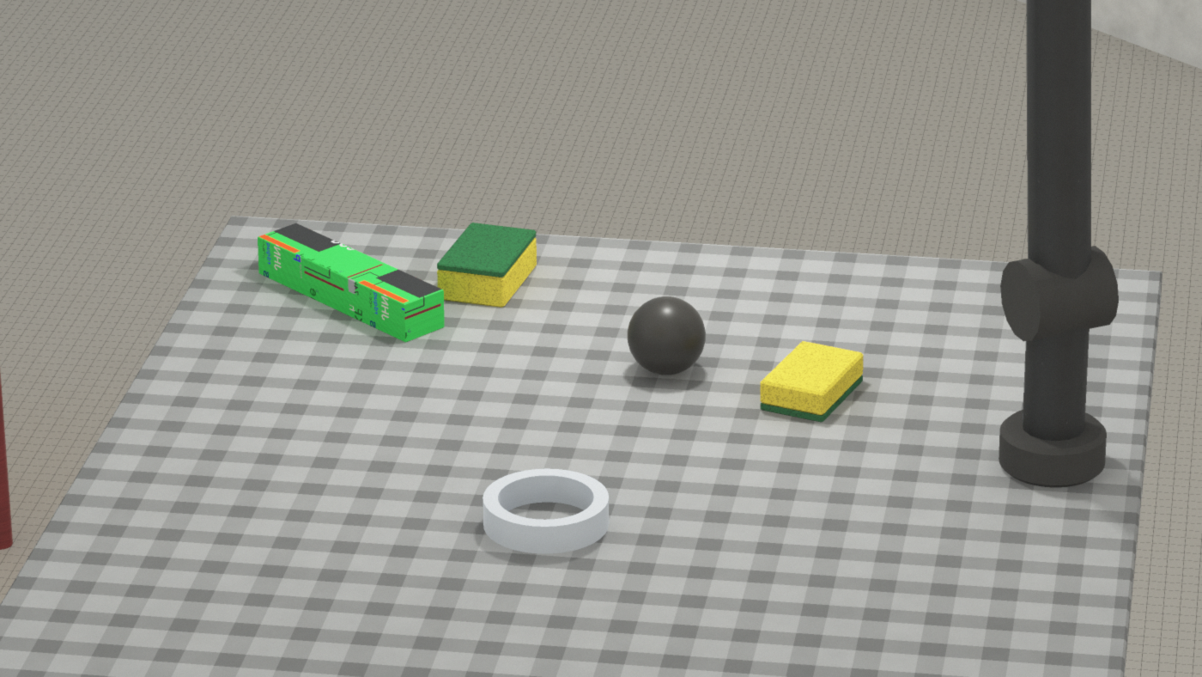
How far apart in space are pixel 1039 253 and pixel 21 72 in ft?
10.182

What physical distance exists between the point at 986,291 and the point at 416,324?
1.672 feet

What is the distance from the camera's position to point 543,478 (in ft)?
11.138

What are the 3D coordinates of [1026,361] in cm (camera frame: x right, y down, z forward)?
(34.1, 1.8, 341.2)

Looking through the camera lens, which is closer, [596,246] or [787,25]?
[596,246]

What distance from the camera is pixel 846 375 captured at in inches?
140.26

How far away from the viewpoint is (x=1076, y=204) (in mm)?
3342

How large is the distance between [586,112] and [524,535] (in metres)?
2.780

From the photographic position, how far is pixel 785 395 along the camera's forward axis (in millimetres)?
3536

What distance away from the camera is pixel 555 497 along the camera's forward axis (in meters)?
3.402

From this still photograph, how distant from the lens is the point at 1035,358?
3399mm

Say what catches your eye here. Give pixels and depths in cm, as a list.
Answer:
- ball (666, 335): 357.5 cm
- sponge (811, 381): 353.9 cm

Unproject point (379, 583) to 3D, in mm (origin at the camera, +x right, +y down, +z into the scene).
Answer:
(-171, 189, 3282)

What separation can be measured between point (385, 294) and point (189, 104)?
246.7 centimetres

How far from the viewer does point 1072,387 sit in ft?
11.166

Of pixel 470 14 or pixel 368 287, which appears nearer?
pixel 368 287

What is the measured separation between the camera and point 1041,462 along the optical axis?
341.1 cm

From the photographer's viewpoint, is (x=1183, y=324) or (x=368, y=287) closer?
(x=368, y=287)
